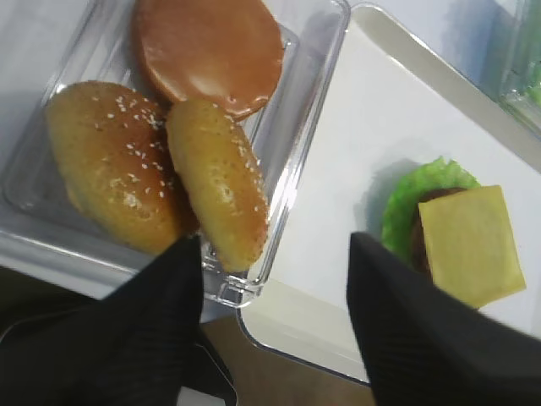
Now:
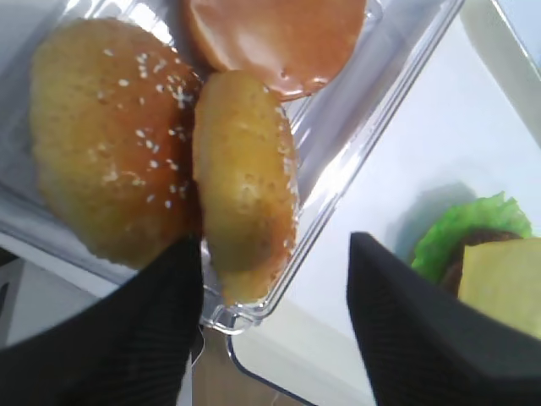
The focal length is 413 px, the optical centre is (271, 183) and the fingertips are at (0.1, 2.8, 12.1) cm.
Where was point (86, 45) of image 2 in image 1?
[79, 97]
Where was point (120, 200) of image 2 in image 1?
[126, 194]
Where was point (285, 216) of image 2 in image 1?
[251, 187]
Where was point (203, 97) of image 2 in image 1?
[169, 118]
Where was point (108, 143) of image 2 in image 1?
[109, 155]
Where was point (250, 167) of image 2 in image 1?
[214, 154]
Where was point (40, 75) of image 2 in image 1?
[52, 121]
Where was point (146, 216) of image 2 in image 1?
[148, 204]
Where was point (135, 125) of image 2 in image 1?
[125, 141]
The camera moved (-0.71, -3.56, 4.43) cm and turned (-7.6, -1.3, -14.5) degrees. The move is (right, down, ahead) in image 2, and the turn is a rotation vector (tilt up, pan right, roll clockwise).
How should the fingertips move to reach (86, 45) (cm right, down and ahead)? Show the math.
Same point in image 1: (79, 97)
Lens distortion: small
With the camera's turn undone = (79, 97) rotated by (7.6, 1.3, 14.5) degrees = (117, -7)
Parallax in y = -7 - 45 = -52 px
Pixels from centre = -7 - 183 = -190 px
Depth = (focal length · move down - pixels from centre · move ahead) / parallax = (413 · (-3.56) - (-190) · 4.43) / (-52) = (-1470.28 - (-841.7)) / (-52) = -628.58 / (-52) = 12.1 cm
Right of the camera = (x - centre x) · depth / focal length = (86 - 271) · 12.1 / 413 = -5.4 cm
Down from the camera = (y - centre y) · depth / focal length = (45 - 183) · 12.1 / 413 = -4.0 cm
From the fingertips = (right, down, depth) - fingertips = (-5.4, -4.0, 12.1) - (0.1, 2.8, 12.1) = (-5.5, -6.8, 0.0) cm
Would closing now pinch that exact spot? no
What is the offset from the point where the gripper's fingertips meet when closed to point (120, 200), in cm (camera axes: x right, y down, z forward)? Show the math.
Same point in image 1: (126, 194)
Lens distortion: small
With the camera's turn undone = (126, 194) rotated by (7.6, 1.3, 14.5) degrees = (144, 104)
Parallax in y = 104 - 200 = -96 px
Pixels from centre = 104 - 183 = -79 px
Depth = (focal length · move down - pixels from centre · move ahead) / parallax = (413 · (-3.56) - (-79) · 4.43) / (-96) = (-1470.28 - (-349.97)) / (-96) = -1120.31 / (-96) = 11.7 cm
Right of the camera = (x - centre x) · depth / focal length = (120 - 271) · 11.7 / 413 = -4.3 cm
Down from the camera = (y - centre y) · depth / focal length = (200 - 183) · 11.7 / 413 = 0.5 cm
From the fingertips = (right, down, depth) - fingertips = (-4.3, 0.5, 11.7) - (0.1, 2.8, 12.1) = (-4.4, -2.3, -0.4) cm
Would closing now pinch that exact spot? no
